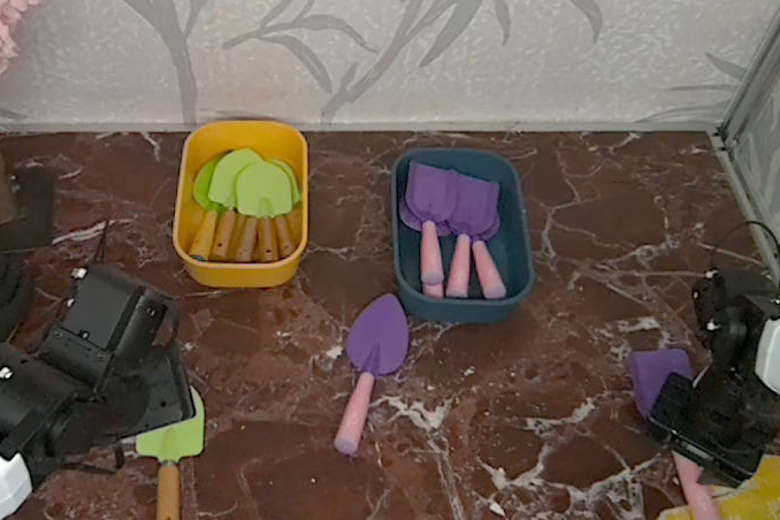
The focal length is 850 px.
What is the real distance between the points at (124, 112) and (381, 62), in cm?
38.5
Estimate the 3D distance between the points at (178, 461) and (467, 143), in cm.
61.1
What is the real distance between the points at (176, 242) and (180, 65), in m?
0.291
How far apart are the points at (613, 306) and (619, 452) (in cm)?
19.4
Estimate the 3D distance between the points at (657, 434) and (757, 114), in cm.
61.7
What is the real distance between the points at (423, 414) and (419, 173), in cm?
32.7
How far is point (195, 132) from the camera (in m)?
1.150
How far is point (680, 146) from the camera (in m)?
1.219
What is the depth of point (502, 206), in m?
1.116
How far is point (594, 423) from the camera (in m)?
0.951
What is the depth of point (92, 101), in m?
1.240
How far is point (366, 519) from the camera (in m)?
0.879
